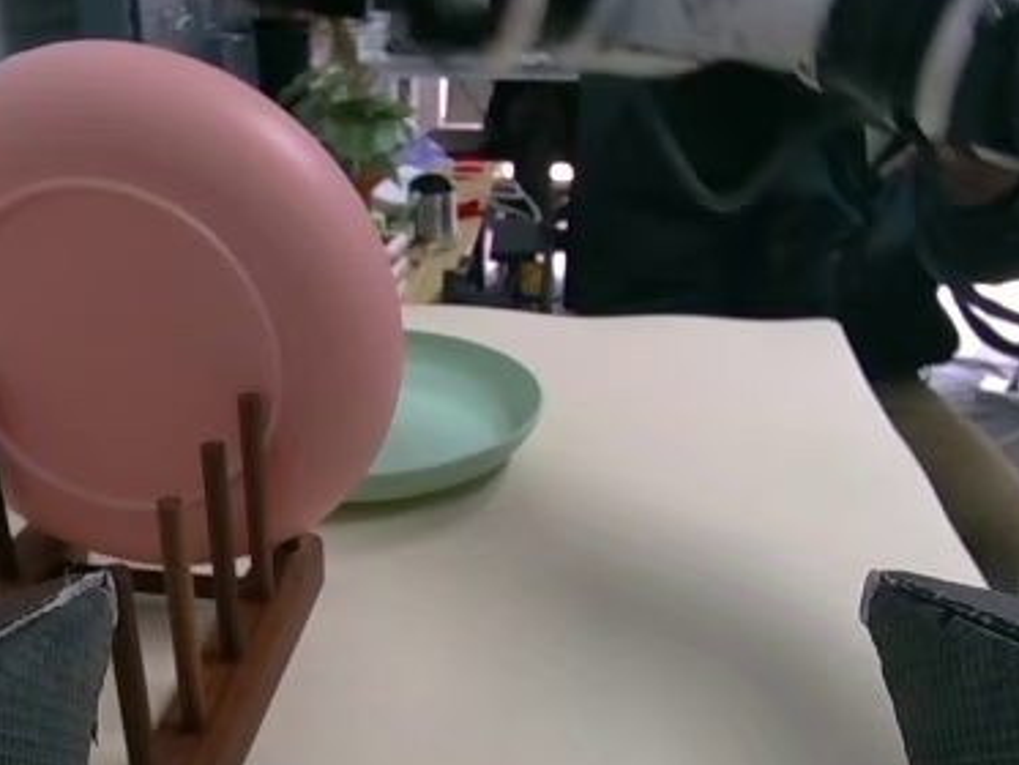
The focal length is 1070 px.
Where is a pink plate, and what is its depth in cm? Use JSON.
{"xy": [121, 239], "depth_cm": 32.5}
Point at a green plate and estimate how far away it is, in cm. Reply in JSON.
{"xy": [465, 413], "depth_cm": 56.7}
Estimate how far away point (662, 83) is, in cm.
39.9
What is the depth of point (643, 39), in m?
0.38
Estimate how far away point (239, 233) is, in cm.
32.4
